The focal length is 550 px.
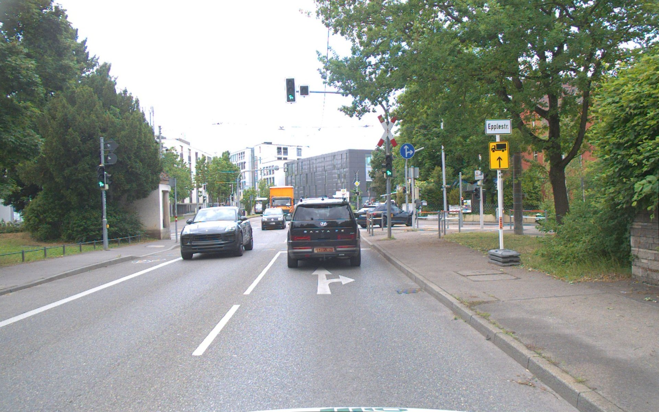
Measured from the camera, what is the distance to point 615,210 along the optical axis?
10.2 m

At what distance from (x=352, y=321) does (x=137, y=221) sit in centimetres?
2248

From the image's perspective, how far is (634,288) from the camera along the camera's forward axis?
8.38m

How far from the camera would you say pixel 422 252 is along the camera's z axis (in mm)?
15199

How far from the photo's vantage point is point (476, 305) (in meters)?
7.83

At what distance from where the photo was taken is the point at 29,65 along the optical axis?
47.9 ft

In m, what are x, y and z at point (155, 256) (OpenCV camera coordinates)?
(-6.57, 1.88, 20.36)

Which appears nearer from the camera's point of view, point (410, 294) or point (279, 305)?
point (279, 305)

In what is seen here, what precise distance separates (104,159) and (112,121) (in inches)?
106

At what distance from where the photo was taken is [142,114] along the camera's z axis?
29.0m

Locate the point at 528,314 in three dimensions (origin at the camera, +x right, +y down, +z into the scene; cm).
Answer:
(247, 136, 708)

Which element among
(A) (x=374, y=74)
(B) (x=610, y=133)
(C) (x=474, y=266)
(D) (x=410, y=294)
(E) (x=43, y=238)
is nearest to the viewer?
(B) (x=610, y=133)

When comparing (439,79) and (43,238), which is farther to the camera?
(43,238)

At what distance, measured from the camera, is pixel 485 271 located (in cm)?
1124

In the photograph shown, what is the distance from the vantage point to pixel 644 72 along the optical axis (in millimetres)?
7791

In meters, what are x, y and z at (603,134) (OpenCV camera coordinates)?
(4.29, -1.04, 8.86)

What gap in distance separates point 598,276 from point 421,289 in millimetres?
3042

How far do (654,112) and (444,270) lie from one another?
555 cm

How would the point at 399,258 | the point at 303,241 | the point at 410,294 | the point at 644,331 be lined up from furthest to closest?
the point at 399,258 → the point at 303,241 → the point at 410,294 → the point at 644,331

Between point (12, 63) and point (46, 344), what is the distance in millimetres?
9189

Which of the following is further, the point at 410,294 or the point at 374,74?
the point at 374,74

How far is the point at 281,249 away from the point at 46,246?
468 inches

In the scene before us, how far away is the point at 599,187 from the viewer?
932cm
